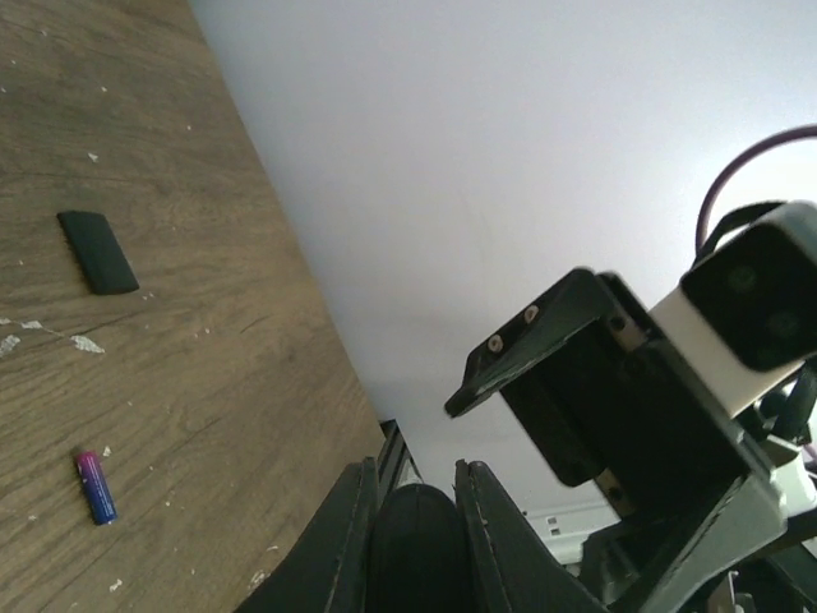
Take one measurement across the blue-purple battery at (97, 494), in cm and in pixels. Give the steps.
Actual span ≈ 4.4 cm
Opposite edges: (83, 451), (107, 522)
Span in the image = √((107 − 83)² + (522 − 451)²) = 75 px
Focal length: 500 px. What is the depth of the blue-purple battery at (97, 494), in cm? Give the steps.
Distance = focal length × actual span ÷ span in the image = 500 × 4.4 ÷ 75 = 29.3 cm
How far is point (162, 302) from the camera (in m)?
0.413
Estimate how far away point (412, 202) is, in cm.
73.9
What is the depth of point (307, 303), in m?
0.678
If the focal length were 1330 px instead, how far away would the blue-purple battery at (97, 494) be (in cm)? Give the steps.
Distance = focal length × actual span ÷ span in the image = 1330 × 4.4 ÷ 75 = 78.0 cm
